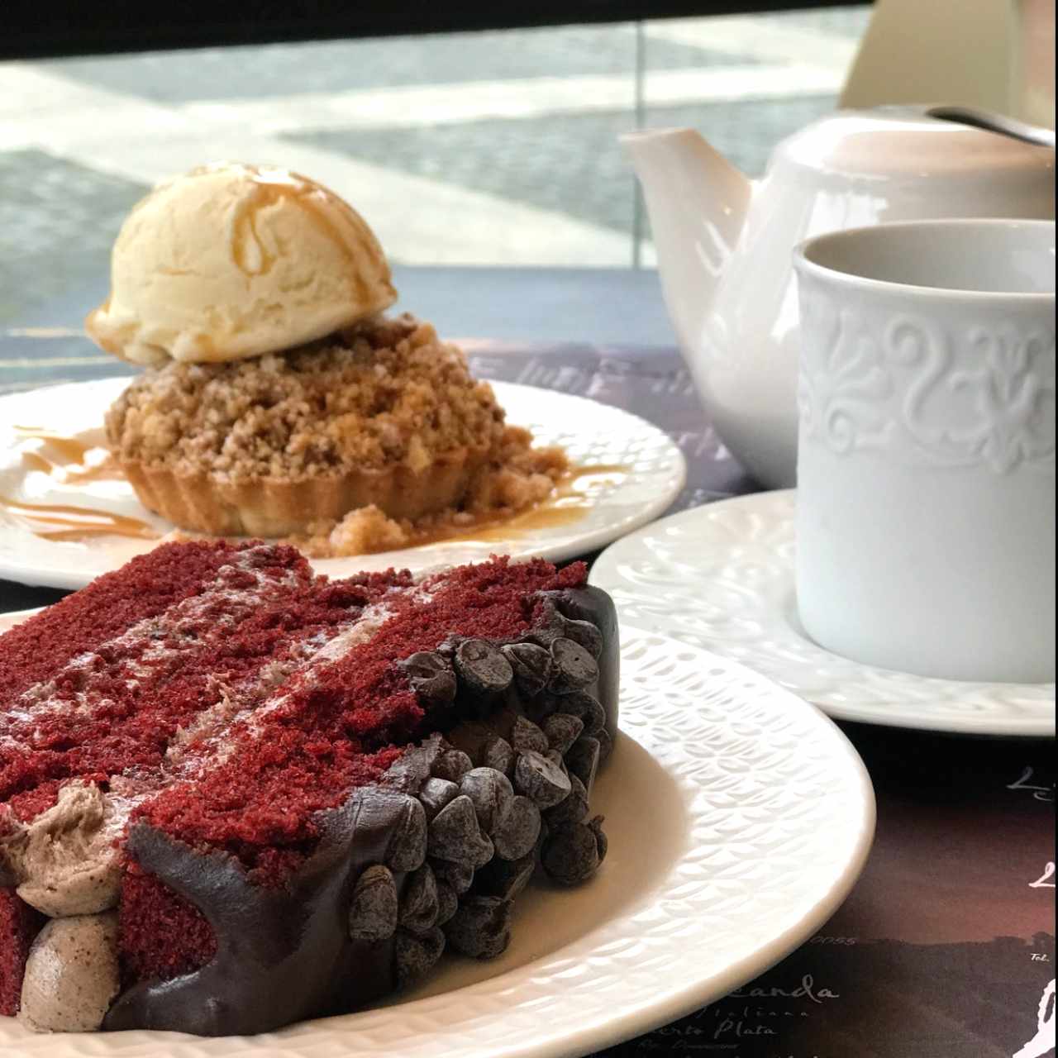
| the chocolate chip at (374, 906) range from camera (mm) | 333 |
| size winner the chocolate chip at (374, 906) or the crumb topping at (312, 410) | crumb topping |
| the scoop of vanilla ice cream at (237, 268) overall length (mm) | 63 |
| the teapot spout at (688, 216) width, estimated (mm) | 22 |
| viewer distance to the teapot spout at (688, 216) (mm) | 529 |
